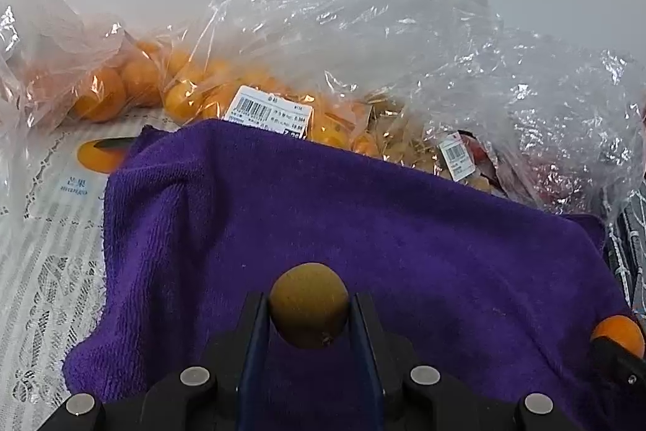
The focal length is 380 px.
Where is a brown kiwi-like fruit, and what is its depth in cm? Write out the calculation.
Location: (308, 297)
Endpoints: (280, 276), (338, 334)
Apparent span = √((338 − 280)² + (334 − 276)²) = 82 px
Actual span ≈ 2.6 cm
Distance = focal length × actual span / apparent span = 380 × 2.6 / 82 = 12.0 cm
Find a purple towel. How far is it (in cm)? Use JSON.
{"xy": [498, 289], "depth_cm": 23.1}
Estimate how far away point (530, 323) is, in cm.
21.2
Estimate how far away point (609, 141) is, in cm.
27.9
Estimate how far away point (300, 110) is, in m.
0.269
